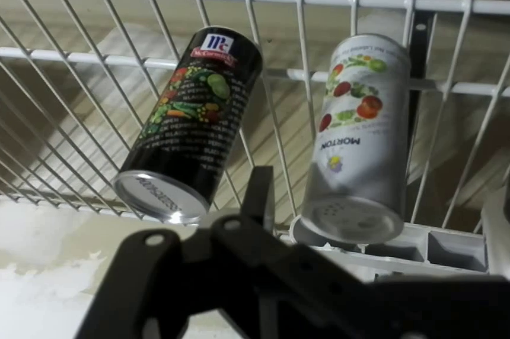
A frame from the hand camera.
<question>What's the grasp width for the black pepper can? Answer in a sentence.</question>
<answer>To fit around the black pepper can, the fingers should spread 38 millimetres.</answer>
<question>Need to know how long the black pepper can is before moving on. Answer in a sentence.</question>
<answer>The maximum extent of the black pepper can is roughly 97 millimetres.</answer>
